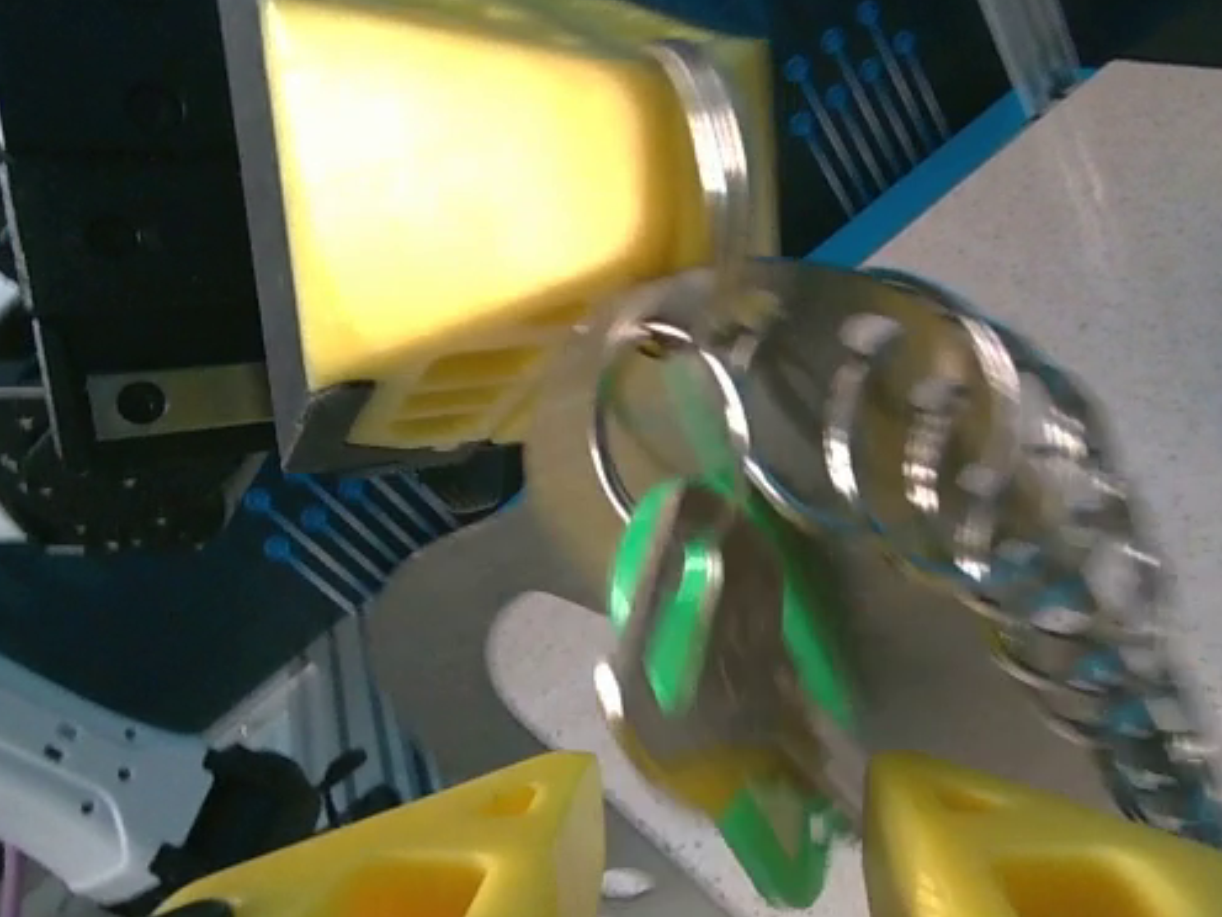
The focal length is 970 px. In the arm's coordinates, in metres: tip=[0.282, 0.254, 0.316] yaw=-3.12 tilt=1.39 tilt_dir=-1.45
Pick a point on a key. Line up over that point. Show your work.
Key: pixel (678, 595)
Where the gripper would land: below the picture
Error right in the picture ≈ 0.009 m
Error up in the picture ≈ 0.002 m
Picture right, in the arm's axes = (cos(yaw), sin(yaw)) = (cos(-3.12), sin(-3.12)) = (-1.000, -0.022)
Picture up, in the arm's axes = (-sin(yaw), cos(yaw)) = (0.022, -1.000)
Move = error right × picture right + error up × picture up = 0.009 × (-1.000, -0.022) + 0.002 × (0.022, -1.000) = (-0.009, -0.002) m
Goal = tip + move = (0.282, 0.254) + (-0.009, -0.002) = (0.273, 0.252) m
Length of the move = √((-0.009)² + (-0.002)²) = 0.009 m
Lined up to begin with (within 0.02 m)? 0.009 < 0.02, so yes
